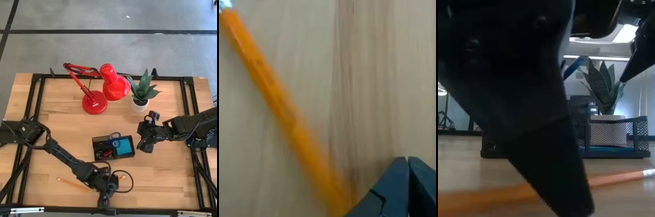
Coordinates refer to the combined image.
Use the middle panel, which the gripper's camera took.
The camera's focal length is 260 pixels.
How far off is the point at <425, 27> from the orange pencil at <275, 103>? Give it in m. about 0.079 metres
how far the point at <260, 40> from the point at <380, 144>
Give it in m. about 0.065 metres
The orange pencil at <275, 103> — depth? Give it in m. about 0.106 metres
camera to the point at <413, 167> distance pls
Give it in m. about 0.086 metres
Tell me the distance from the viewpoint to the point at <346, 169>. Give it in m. about 0.108 metres
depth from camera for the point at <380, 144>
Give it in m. about 0.111 metres
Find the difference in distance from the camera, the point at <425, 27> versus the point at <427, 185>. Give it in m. about 0.053 metres
